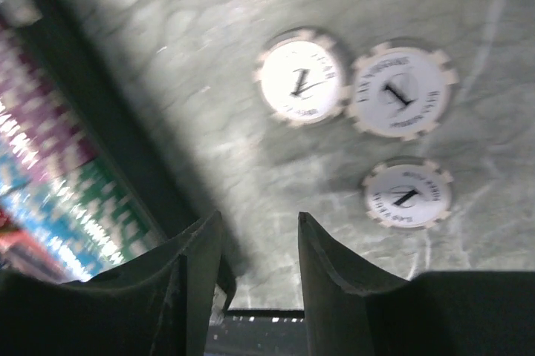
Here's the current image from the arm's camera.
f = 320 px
Operator: I'm curious how wide the white chip located at (406, 78) is. Report lengths in cm. Don't use digits.
Robot: four centimetres
Operator: What distance separates the white chip located at (406, 78) from the camera (cm)? Don't use digits.
Robot: twelve centimetres
